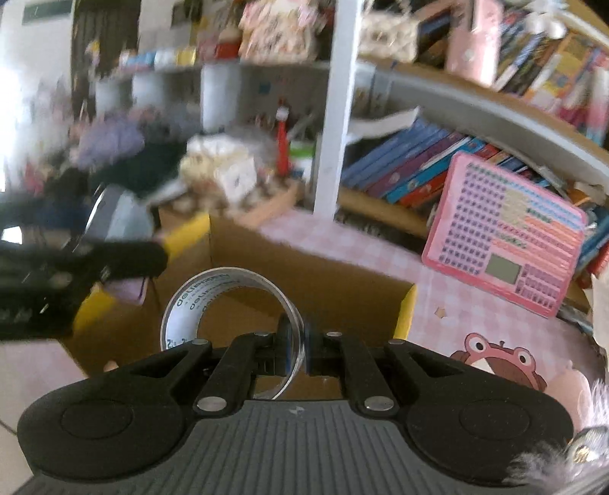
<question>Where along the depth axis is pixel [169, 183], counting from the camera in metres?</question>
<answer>0.521 m</answer>
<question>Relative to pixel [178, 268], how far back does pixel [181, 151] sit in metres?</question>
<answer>0.267 m</answer>
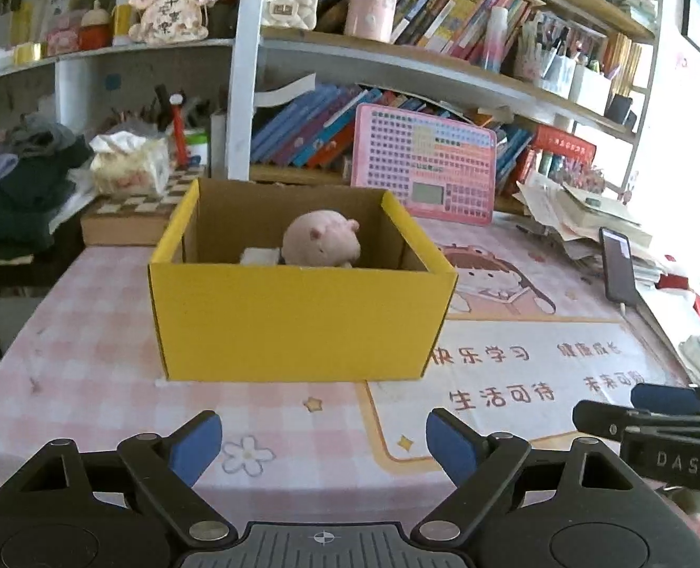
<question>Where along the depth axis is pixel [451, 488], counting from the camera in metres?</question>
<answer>0.272 m</answer>
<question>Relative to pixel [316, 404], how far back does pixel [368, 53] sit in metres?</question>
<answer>0.362 m</answer>
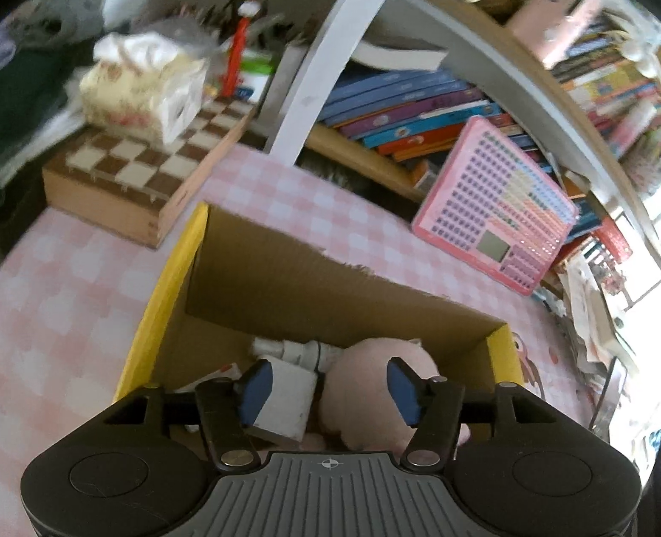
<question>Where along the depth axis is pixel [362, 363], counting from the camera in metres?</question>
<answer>0.186 m</answer>
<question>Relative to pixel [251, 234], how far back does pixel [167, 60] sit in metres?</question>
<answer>0.068 m</answer>
